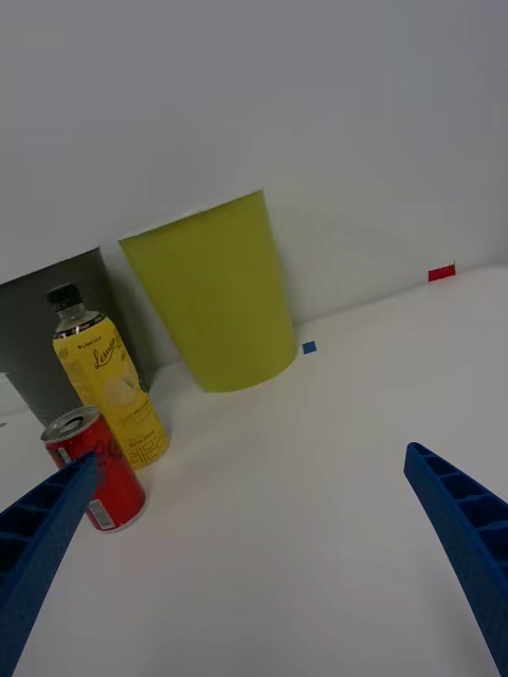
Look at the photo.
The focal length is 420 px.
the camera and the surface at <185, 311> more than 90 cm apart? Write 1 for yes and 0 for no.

0

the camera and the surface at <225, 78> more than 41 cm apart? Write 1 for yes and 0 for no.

1

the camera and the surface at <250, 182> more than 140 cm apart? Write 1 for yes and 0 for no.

0

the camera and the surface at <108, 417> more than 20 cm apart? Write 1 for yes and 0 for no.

1

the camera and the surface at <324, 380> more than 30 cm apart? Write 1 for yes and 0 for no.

1

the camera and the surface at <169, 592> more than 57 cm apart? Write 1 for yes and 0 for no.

0

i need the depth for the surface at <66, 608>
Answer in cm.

30.9 cm

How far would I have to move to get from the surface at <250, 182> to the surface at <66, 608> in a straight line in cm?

55.1 cm

